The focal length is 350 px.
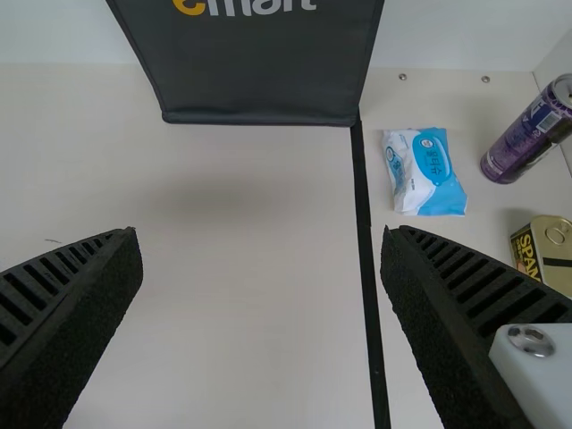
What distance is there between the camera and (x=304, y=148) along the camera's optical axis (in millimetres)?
520

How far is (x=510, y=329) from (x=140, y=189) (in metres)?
0.491

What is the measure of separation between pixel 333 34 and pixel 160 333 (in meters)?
0.400

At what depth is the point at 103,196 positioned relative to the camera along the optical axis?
48.1cm

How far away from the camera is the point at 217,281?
434 millimetres

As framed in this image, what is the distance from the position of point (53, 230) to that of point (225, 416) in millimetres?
323

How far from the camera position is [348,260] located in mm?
449

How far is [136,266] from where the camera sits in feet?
0.360

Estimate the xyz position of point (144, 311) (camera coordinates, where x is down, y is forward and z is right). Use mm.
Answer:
(116, 417, -170)

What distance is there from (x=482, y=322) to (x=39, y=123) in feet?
2.108

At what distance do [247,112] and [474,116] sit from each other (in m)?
0.359

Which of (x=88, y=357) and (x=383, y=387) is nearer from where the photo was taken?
(x=88, y=357)

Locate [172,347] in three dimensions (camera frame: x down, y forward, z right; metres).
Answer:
(0.153, 0.401, -0.131)

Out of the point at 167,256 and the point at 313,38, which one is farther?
the point at 167,256

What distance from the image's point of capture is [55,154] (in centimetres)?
50.9

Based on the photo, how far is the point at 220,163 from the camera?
1.662 feet

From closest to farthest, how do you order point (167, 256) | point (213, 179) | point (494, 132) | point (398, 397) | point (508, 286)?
point (508, 286) → point (398, 397) → point (167, 256) → point (213, 179) → point (494, 132)

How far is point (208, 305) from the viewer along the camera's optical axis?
42.2 centimetres

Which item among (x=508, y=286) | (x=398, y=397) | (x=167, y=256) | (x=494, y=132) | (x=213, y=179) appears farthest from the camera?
(x=494, y=132)

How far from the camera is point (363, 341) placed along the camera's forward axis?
16.06 inches

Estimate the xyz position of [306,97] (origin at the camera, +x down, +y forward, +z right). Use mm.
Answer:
(-164, 495, 27)

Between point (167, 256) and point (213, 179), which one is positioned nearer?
point (167, 256)

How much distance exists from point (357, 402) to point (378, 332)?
0.080m
